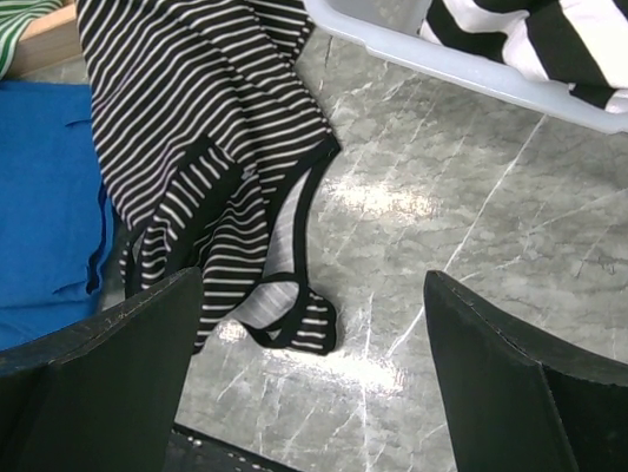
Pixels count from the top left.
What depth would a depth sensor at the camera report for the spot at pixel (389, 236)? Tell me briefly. The distance from the camera to the spot at pixel (389, 236) is 358 mm.
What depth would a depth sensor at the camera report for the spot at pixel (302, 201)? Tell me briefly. The distance from the camera to the spot at pixel (302, 201) is 386 mm.
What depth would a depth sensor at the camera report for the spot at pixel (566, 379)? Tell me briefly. The distance from the camera to the spot at pixel (566, 379) is 63 mm.
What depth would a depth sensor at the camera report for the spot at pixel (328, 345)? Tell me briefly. The distance from the camera to the spot at pixel (328, 345) is 349 mm.
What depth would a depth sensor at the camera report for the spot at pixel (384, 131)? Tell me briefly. The distance from the camera to the spot at pixel (384, 131) is 367 mm.
